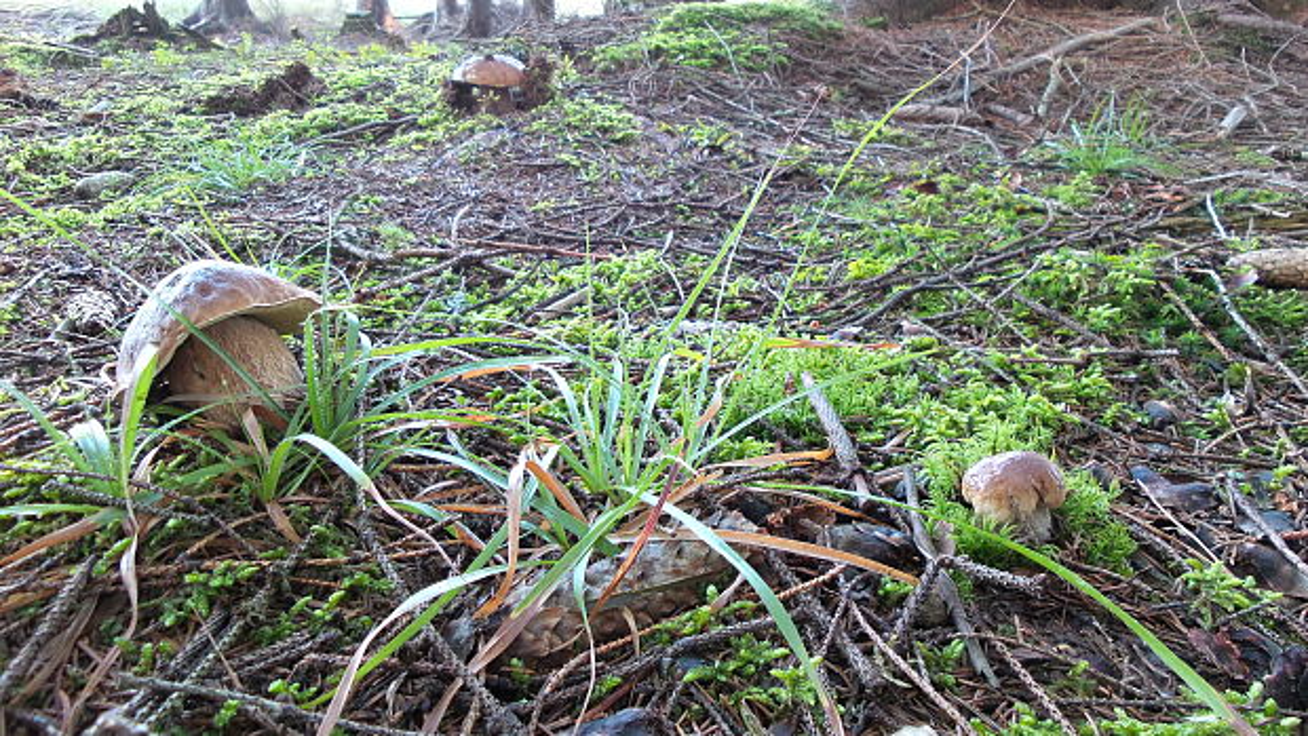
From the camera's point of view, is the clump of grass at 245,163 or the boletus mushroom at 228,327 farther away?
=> the clump of grass
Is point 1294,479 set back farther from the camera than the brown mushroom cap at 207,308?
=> yes
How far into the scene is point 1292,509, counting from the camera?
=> 53.0 centimetres
